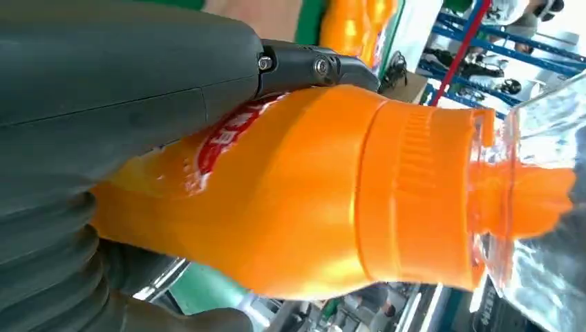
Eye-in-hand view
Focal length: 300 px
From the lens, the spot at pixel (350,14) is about 15.7 inches away.
